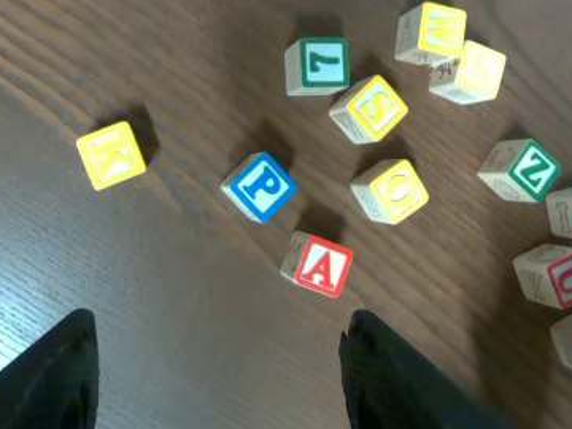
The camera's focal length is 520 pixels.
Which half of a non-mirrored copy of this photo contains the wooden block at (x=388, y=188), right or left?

right

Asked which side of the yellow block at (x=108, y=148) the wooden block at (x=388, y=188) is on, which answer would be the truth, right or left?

right

